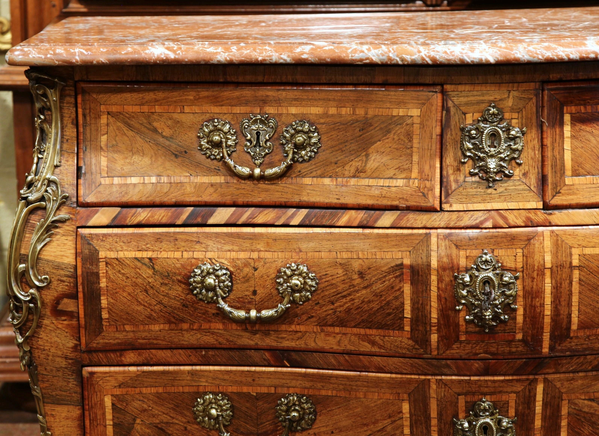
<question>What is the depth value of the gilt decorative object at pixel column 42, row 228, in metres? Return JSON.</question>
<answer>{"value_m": 0.938}</answer>
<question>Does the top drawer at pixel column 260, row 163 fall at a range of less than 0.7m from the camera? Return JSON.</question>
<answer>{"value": false}</answer>
